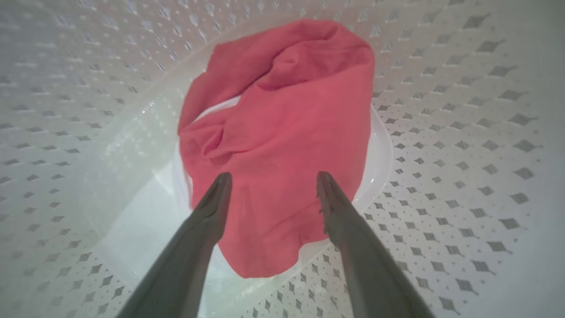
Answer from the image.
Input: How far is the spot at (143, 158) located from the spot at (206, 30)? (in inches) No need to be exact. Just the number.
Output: 4
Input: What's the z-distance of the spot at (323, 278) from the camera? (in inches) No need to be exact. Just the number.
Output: 7
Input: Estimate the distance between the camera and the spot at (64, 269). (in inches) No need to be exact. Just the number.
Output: 6
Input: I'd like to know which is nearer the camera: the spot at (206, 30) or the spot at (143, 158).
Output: spot at (206, 30)
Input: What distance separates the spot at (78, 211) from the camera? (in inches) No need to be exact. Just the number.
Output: 6
